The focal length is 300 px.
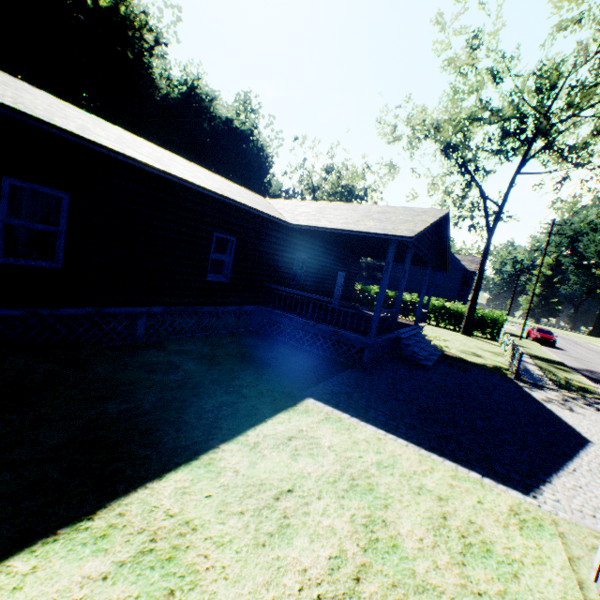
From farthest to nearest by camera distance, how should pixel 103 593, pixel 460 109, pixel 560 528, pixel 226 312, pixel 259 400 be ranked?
pixel 460 109
pixel 226 312
pixel 259 400
pixel 560 528
pixel 103 593

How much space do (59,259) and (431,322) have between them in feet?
101

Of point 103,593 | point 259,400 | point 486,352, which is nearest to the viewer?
point 103,593

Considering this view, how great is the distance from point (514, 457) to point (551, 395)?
7.51 m

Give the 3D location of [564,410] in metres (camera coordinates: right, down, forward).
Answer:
(8.75, 3.64, 9.91)

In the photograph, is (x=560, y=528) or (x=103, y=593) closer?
(x=103, y=593)

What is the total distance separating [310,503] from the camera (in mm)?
3895

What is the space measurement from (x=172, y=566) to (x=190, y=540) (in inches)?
11.5

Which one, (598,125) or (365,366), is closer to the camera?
(365,366)

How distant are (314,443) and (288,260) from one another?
30.8ft

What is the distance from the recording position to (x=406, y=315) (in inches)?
1188

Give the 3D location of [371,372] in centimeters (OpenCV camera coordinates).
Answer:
(239, 242, 1000)

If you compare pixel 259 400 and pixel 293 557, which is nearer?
pixel 293 557

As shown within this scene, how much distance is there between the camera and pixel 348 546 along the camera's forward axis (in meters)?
3.39

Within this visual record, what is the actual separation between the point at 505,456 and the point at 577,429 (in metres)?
4.12

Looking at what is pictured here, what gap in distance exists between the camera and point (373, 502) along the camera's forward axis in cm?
414

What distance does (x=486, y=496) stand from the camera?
4.75 metres

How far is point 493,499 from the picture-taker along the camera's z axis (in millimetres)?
4715

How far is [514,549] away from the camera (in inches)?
150

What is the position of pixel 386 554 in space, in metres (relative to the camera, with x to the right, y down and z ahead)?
(0.98, 2.87, 3.38)

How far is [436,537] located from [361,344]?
665cm

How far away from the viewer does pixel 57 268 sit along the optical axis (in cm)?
644

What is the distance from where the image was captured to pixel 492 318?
26.5 metres
